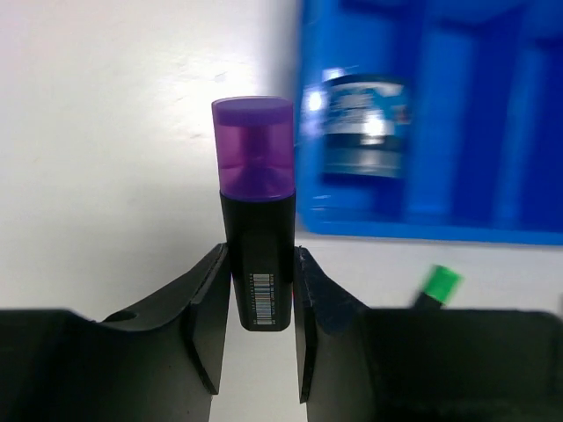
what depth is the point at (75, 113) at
26.9 cm
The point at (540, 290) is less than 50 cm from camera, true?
yes
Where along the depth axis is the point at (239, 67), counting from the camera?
28.8 cm
